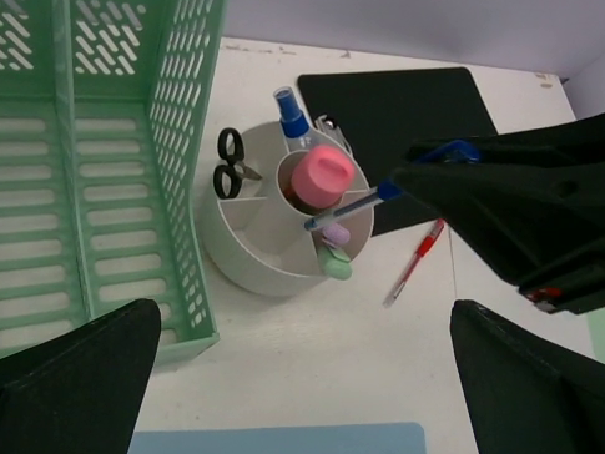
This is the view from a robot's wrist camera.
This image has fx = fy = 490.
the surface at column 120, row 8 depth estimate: 37.5 cm
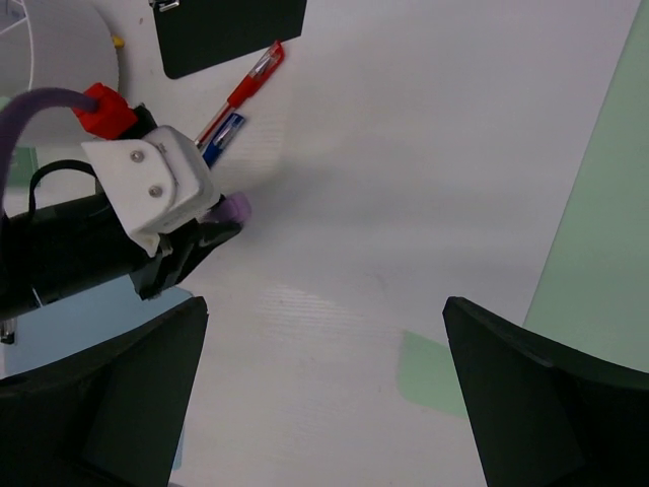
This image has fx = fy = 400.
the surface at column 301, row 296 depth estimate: 35.0 cm
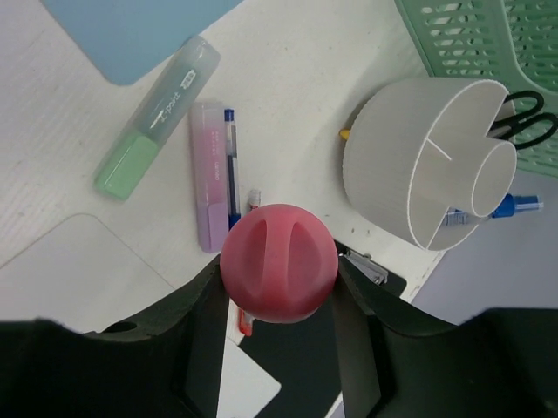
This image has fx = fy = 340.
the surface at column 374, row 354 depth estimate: 7.3 cm
